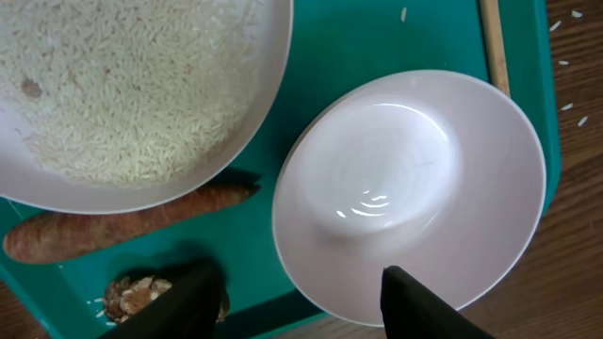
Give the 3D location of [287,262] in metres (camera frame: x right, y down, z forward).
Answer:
(-0.006, 0.040, 0.133)

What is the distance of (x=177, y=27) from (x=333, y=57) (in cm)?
7.5

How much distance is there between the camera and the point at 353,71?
0.157 metres

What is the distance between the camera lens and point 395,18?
5.93 inches

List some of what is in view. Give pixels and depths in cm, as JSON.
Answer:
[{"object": "plate", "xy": [133, 94], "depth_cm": 14.5}, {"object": "bowl", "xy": [410, 193], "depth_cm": 17.6}, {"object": "carrot stick", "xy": [123, 223], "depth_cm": 15.1}, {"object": "chunk", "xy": [140, 294], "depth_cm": 17.0}]

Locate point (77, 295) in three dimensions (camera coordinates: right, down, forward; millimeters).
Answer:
(-136, 76, 183)

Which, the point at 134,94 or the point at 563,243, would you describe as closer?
the point at 134,94

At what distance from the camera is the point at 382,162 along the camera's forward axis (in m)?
0.169

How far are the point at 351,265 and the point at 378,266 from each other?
0.66 inches

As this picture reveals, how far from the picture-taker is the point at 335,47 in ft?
0.501

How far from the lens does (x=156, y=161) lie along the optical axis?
0.158 meters

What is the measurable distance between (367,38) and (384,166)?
6.7cm

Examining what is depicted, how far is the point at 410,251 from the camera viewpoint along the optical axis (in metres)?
0.178

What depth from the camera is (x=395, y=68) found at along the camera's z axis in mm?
158

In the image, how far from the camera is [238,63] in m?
0.150

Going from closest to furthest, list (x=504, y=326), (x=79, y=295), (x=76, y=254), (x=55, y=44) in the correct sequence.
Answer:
(x=55, y=44) → (x=76, y=254) → (x=79, y=295) → (x=504, y=326)

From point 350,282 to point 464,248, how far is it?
6.3 centimetres

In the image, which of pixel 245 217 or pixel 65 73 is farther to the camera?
pixel 245 217
